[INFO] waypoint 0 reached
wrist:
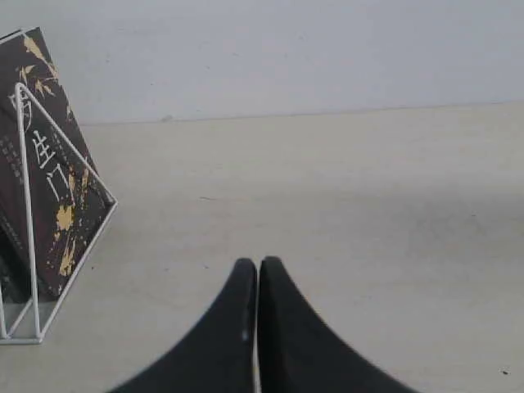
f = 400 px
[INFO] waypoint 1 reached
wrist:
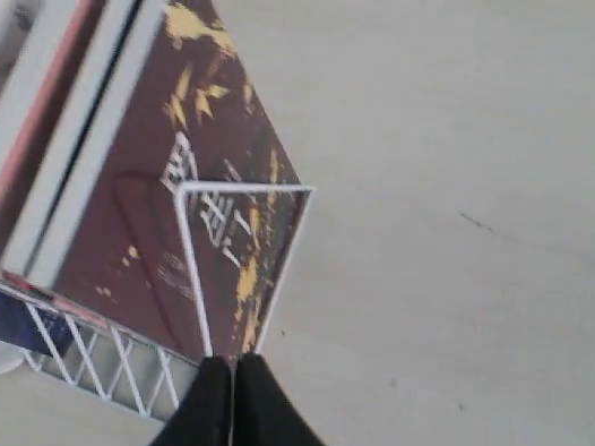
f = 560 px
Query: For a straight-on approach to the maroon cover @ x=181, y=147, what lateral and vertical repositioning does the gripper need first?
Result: In the wrist camera view, aligning the jaws with the maroon cover @ x=181, y=147 takes a move of 0.021 m to the left and 0.028 m up.
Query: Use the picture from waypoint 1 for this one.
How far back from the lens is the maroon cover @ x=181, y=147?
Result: The camera's distance to the maroon cover @ x=181, y=147 comes out to 0.244 m.
